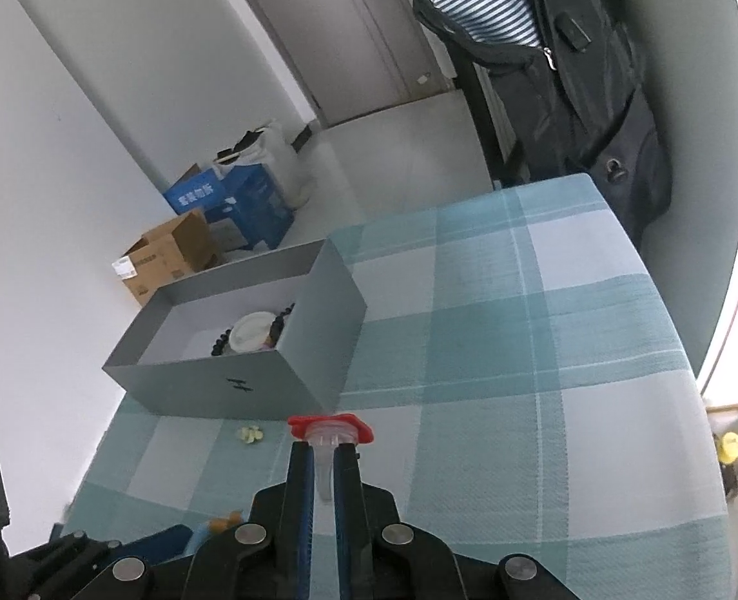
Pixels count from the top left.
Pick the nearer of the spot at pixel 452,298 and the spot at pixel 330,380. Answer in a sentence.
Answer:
The nearer one is the spot at pixel 330,380.
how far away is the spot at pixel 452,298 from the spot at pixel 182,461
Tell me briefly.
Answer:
Just about 21.6 centimeters.
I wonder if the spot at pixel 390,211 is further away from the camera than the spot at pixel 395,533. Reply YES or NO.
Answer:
YES
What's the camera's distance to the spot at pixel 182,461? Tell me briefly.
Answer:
23.6 centimeters from the camera.
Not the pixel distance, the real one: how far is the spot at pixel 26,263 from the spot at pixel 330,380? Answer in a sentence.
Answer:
My estimate is 103.9 centimeters.
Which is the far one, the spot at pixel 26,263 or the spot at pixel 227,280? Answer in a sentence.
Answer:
The spot at pixel 26,263 is more distant.
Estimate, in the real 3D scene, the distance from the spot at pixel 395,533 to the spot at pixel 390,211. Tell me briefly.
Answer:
Estimated: 125.3 centimeters.
